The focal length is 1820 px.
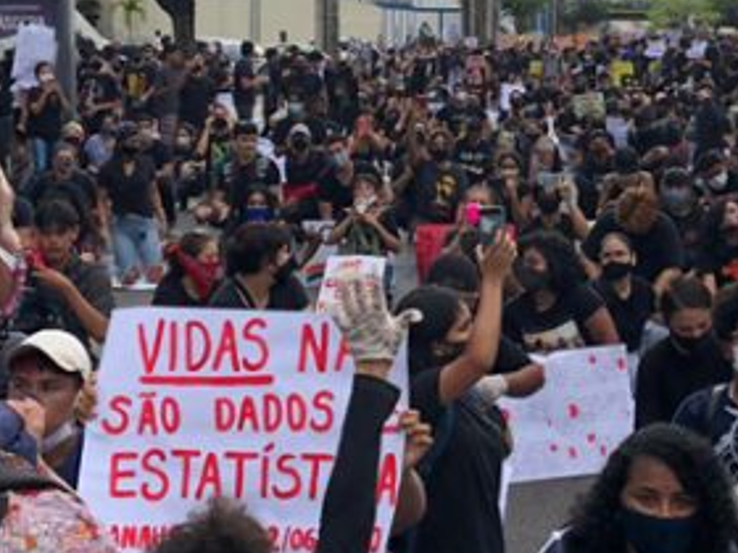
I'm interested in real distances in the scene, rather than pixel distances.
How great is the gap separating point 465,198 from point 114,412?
899 cm

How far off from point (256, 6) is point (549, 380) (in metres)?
71.6

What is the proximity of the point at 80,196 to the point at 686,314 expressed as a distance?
587cm

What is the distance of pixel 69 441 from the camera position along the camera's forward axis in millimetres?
6312

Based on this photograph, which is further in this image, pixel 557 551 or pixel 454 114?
pixel 454 114

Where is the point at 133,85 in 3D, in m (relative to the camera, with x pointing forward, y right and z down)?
(31.77, -4.07, -3.31)

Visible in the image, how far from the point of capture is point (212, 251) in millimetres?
9597

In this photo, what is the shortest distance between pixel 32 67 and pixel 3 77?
524 millimetres

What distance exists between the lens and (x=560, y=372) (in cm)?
847

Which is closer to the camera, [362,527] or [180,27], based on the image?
[362,527]

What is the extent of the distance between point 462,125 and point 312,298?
11084 mm

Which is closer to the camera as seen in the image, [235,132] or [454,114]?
[235,132]

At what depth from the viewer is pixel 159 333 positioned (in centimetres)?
592

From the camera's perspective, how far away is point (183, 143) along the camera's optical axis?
24293 mm

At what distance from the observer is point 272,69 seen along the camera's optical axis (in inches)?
1256

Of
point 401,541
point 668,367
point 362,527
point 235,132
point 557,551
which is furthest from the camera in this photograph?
point 235,132

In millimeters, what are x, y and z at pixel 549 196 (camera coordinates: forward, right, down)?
(13341, 1330, -592)

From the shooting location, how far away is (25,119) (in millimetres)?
22344

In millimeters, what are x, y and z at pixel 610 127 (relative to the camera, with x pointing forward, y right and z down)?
(21627, 2885, -1782)

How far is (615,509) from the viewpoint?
4858 millimetres

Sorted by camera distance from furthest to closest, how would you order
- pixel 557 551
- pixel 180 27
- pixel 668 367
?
pixel 180 27 > pixel 668 367 > pixel 557 551

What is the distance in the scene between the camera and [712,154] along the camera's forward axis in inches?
635

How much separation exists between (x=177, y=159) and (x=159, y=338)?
17208 mm
